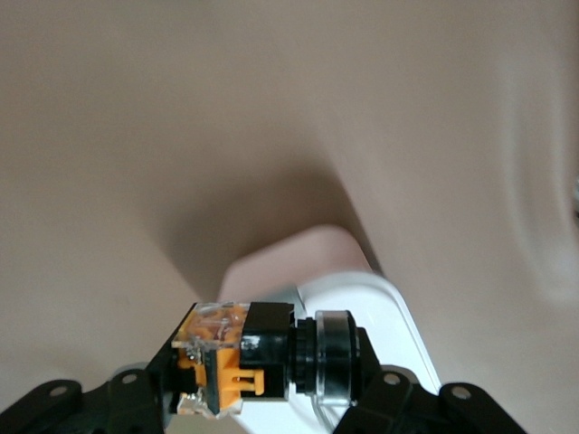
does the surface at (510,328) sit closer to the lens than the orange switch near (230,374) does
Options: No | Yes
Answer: No
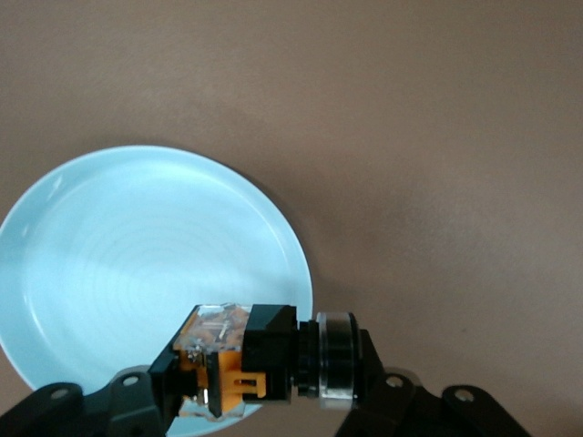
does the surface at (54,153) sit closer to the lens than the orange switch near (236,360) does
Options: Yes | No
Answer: No
